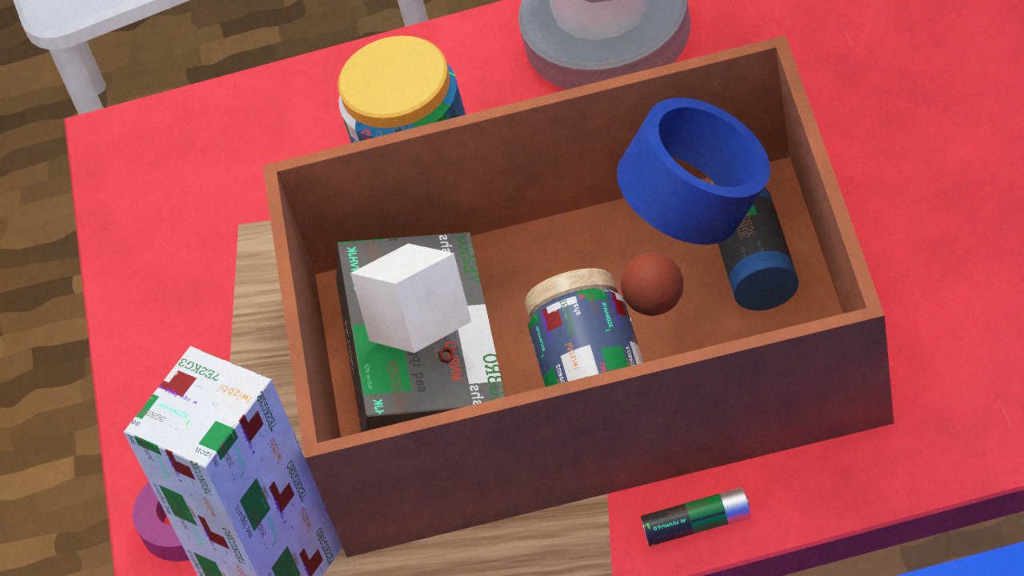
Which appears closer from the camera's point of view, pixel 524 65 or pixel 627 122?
pixel 627 122

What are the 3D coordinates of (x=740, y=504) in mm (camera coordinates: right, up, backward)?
(150, -142, -1586)

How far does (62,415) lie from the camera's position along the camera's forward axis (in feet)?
9.339

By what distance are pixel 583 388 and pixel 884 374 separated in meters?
0.203

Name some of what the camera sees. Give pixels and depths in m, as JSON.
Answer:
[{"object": "ball", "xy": [652, 284], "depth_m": 1.615}]

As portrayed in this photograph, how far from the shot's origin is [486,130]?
5.605ft

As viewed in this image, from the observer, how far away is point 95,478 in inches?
109.45

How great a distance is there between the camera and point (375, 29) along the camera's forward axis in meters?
3.159

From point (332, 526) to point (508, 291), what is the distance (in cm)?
23.7

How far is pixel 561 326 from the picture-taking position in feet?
5.271

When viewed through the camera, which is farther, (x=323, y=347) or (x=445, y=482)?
(x=323, y=347)

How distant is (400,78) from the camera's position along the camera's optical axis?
1755 millimetres

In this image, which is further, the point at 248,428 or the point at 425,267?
the point at 425,267

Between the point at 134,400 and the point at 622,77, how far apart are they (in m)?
0.423

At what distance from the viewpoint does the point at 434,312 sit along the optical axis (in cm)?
162.8

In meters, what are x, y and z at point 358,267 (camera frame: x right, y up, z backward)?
(-0.108, 0.014, -1.710)

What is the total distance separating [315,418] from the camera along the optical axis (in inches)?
62.03

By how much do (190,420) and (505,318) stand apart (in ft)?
1.066
